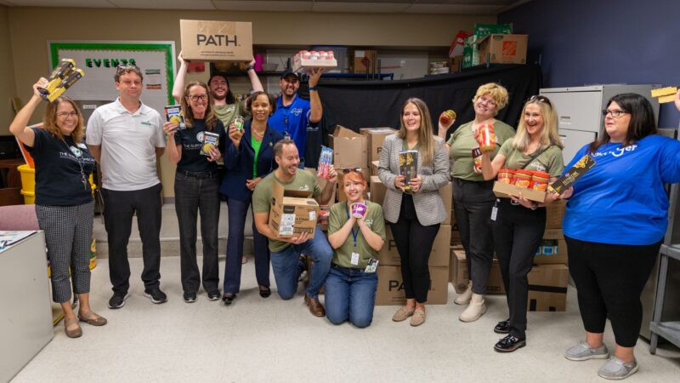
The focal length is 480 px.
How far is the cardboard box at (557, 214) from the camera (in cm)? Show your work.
Endpoints: (556, 200), (555, 229)
Real size ≈ 18.8 cm
Size in pixels = √((556 - 555)² + (229 - 200)²) = 29 px
Distance = focal length · real size / size in pixels = 480 · 18.8 / 29 = 311.2 cm
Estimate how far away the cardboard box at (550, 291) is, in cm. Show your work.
Endpoints: (548, 264), (548, 311)
Real size ≈ 32.1 cm
Size in pixels = 311 - 264 = 47 px
Distance = focal length · real size / size in pixels = 480 · 32.1 / 47 = 327.8 cm
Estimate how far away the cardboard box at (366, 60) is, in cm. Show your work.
Endpoints: (352, 61), (377, 61)
Real size ≈ 30.5 cm
Size in pixels = 377 - 352 = 25 px
Distance = focal length · real size / size in pixels = 480 · 30.5 / 25 = 585.6 cm
